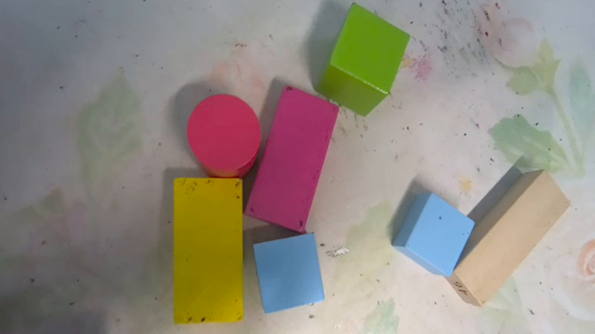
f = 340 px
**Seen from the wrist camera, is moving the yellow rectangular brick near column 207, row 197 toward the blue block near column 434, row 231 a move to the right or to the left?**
right

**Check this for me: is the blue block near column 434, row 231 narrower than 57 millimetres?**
yes

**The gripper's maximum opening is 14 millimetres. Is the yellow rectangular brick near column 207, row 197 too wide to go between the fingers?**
yes

